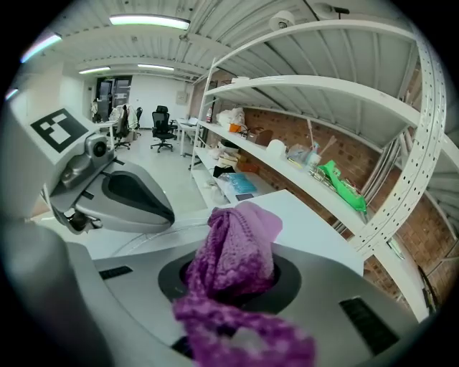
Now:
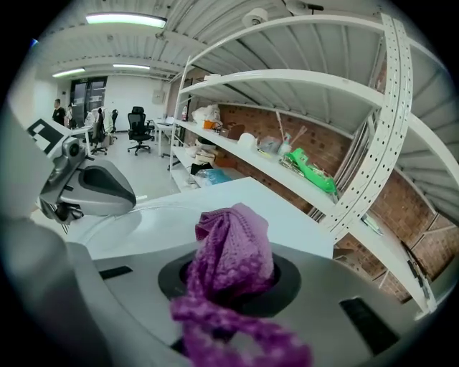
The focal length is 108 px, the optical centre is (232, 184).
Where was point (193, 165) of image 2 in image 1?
[216, 167]
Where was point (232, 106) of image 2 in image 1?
[256, 110]
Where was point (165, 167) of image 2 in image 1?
[186, 166]
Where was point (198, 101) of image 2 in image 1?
[221, 103]
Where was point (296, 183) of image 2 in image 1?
[328, 199]
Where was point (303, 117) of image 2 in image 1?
[332, 126]
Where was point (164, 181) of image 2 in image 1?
[184, 180]
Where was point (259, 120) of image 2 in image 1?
[286, 126]
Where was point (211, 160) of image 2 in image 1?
[234, 163]
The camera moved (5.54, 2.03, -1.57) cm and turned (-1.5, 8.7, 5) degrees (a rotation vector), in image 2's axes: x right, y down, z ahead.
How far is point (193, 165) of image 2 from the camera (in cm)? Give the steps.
Same point in image 1: (216, 167)
Lens distortion: small
With the camera's turn undone = (216, 167) rotated by (1.5, -8.7, -5) degrees = (197, 166)
Parallax in x = 197 − 193 = 4 px, too small to triangulate
Depth ≈ 104.2 cm
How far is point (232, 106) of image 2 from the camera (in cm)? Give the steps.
Same point in image 1: (256, 110)
Lens distortion: too large to triangulate
Depth ≈ 135.6 cm
